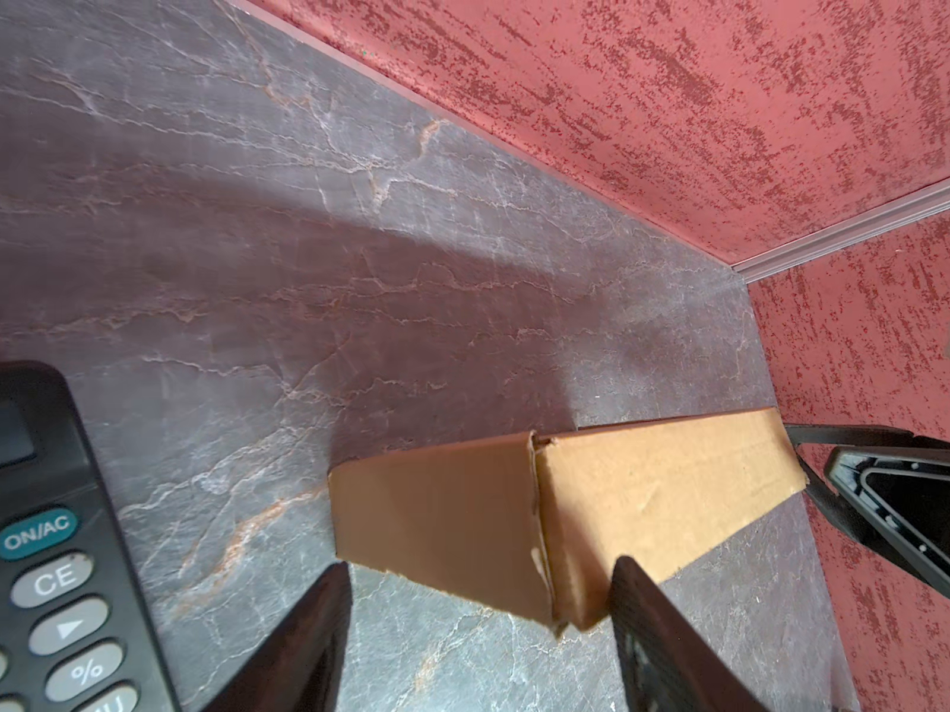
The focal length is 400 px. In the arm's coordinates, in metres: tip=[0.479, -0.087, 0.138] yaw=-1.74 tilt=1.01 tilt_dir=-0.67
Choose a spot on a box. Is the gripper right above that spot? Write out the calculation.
Box: pixel (505, 520)
Going straight down, the gripper lands at: (309, 555)
Error right in the image ≈ 0.010 m
Error up in the image ≈ 0.013 m
Image right, in the arm's axes = (cos(yaw), sin(yaw)) = (cos(-1.74), sin(-1.74)) = (-0.168, -0.986)
Image up, in the arm's axes = (-sin(yaw), cos(yaw)) = (0.986, -0.168)
Move = error right × image right + error up × image up = 0.010 × (-0.168, -0.986) + 0.013 × (0.986, -0.168) = (0.011, -0.012) m
New position = tip + move = (0.479, -0.087) + (0.011, -0.012) = (0.490, -0.099) m
Length of the move = √(0.011² + (-0.012)²) = 0.016 m
Lined up (within 0.02 m)? 0.016 < 0.02, so yes
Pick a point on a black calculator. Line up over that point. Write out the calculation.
Black calculator: pixel (34, 636)
Going straight down, the gripper lands at: (309, 555)
Error right in the image ≈ -0.082 m
Error up in the image ≈ -0.016 m
Image right, in the arm's axes = (cos(yaw), sin(yaw)) = (cos(-1.74), sin(-1.74)) = (-0.168, -0.986)
Image up, in the arm's axes = (-sin(yaw), cos(yaw)) = (0.986, -0.168)
Move = error right × image right + error up × image up = -0.082 × (-0.168, -0.986) + (-0.016) × (0.986, -0.168) = (-0.002, 0.084) m
New position = tip + move = (0.479, -0.087) + (-0.002, 0.084) = (0.477, -0.003) m
Length of the move = √((-0.002)² + 0.084²) = 0.084 m
Lined up to begin with (within 0.02 m)? 0.084 ≥ 0.02, so no
